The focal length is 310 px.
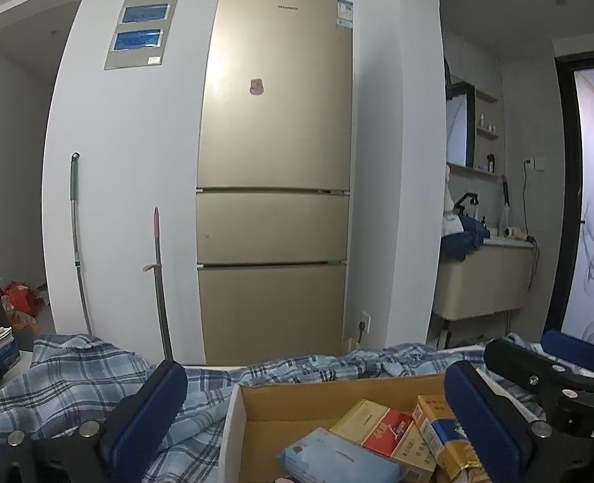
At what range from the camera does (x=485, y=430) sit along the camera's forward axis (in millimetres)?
65

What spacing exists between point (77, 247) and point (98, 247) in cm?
12.4

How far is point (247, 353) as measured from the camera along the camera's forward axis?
3.473 feet

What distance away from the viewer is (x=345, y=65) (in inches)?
39.56

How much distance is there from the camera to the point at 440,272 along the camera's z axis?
4.555 ft

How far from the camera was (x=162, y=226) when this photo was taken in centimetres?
140.8

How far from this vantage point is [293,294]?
1070 mm

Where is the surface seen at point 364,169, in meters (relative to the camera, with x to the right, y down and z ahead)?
(0.339, -0.370, 1.526)

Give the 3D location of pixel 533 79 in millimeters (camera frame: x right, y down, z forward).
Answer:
(1647, -1234, 1497)

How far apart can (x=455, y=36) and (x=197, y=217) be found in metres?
2.128

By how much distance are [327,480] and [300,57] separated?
1148 millimetres

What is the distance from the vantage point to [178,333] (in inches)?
58.30

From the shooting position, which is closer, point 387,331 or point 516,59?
point 387,331

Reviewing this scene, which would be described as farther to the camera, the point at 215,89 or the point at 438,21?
the point at 438,21

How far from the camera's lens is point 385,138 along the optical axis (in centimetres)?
132.5

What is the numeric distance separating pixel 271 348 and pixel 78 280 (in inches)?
43.04

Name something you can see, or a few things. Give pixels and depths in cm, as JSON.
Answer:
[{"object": "gold fridge", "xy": [274, 175], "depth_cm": 100.5}, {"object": "open cardboard box", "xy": [237, 416], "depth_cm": 20.7}, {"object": "blue plaid shirt", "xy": [66, 386], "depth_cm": 21.0}, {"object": "pale blue tissue pack", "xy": [342, 469], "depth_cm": 15.9}]
